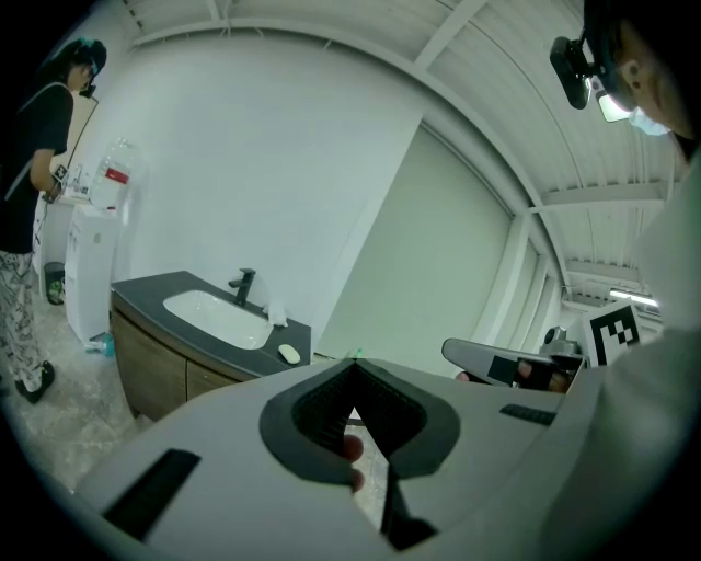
- How far from the camera would you say the soap at (288, 353) is in centimeters? Roughly is fine.
- 53 cm.
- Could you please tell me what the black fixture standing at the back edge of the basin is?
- It is a black faucet.
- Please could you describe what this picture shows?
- A wide-angle view from a gripper shows its dark jaws in front of a white-walled room with a sink on a wooden cabinet, a person standing at the left beside a water dispenser, and another person wearing head-mounted gear at the upper right.
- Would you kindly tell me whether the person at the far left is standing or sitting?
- Standing.
- Please compare point (444, 261) and point (305, 127) and say which is nearer to the camera.
- Point (305, 127).
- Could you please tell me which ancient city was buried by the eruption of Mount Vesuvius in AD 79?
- Pompeii was buried by the eruption of Mount Vesuvius in AD 79.
